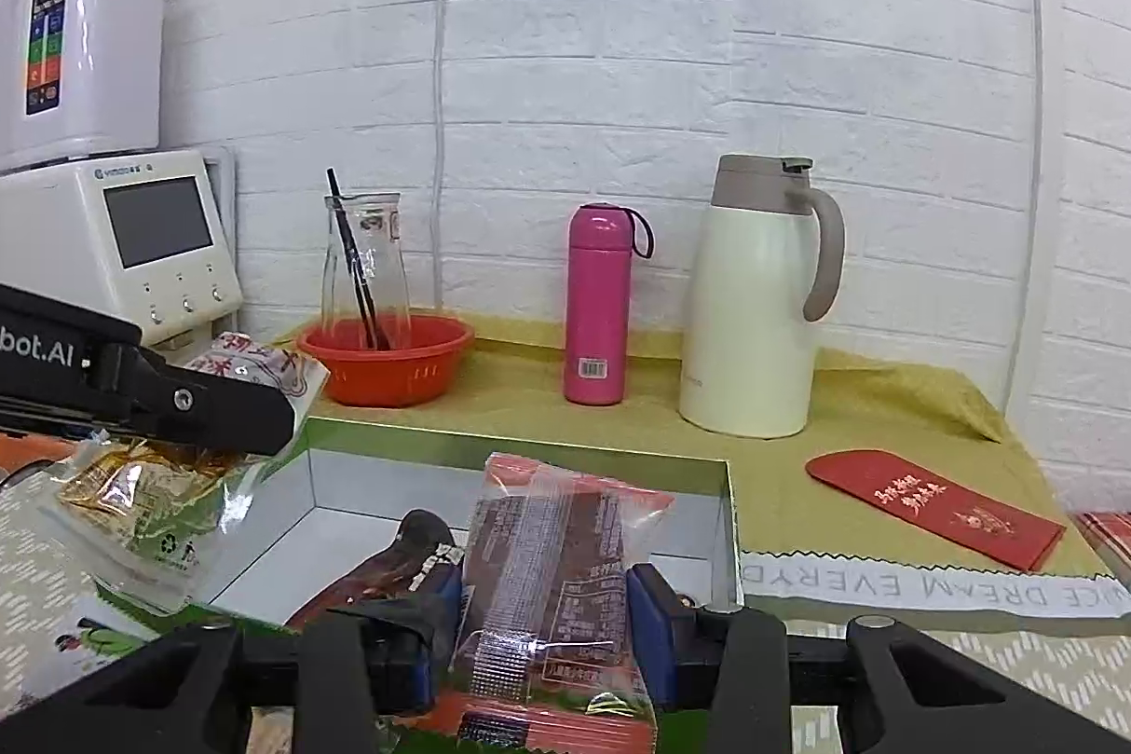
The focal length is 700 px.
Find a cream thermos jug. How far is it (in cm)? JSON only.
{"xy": [768, 266], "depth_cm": 58.7}
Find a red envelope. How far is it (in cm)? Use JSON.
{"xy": [903, 489], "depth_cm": 51.1}
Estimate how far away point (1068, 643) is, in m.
0.309
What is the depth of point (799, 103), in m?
0.633
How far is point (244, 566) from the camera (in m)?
0.382
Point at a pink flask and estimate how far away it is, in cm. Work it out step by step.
Pixel: (602, 232)
Endpoints: (604, 404), (613, 206)
Size in the image = sqrt((613 - 604)^2 + (404 - 206)^2) = 198 px
Real size: about 19.8 cm
Depth = focal length * real size / size in the image = 700 * 19.8 / 198 = 70.0 cm
